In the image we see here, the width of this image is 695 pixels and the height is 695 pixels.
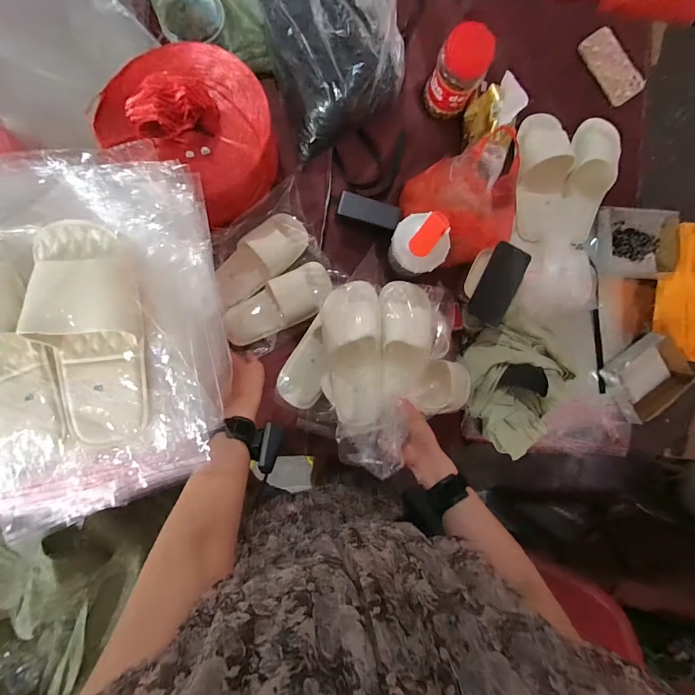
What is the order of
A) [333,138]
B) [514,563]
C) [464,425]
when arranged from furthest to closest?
[464,425] > [333,138] > [514,563]

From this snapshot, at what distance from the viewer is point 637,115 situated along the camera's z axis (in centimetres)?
82.9

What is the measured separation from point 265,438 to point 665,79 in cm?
157.2

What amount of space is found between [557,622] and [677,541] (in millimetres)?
1292

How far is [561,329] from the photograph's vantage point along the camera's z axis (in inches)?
29.79

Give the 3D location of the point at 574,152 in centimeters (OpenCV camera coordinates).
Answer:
(53.4, -46.0, 78.3)

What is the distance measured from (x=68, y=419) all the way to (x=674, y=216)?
1.293 metres

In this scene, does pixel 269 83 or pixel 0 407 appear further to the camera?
pixel 269 83

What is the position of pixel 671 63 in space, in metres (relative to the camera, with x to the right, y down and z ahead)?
(0.992, -0.871, 1.020)

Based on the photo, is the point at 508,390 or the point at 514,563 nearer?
the point at 514,563

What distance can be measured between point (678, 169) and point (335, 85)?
109.4 cm

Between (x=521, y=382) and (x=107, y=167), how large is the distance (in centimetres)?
79.7

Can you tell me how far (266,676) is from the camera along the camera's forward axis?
8.29 inches

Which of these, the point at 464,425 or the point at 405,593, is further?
the point at 464,425

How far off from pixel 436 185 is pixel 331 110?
9.91 inches

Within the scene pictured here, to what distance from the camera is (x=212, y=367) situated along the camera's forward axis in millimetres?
449

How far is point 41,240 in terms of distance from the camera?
0.409 meters

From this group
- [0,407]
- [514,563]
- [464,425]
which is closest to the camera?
[0,407]

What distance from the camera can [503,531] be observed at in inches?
18.99

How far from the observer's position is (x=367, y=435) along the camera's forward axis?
0.547 m

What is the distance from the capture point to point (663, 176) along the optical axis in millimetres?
1051

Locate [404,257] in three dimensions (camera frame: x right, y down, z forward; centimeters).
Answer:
(10.1, -16.0, 59.0)

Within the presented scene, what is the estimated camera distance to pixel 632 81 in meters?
0.820
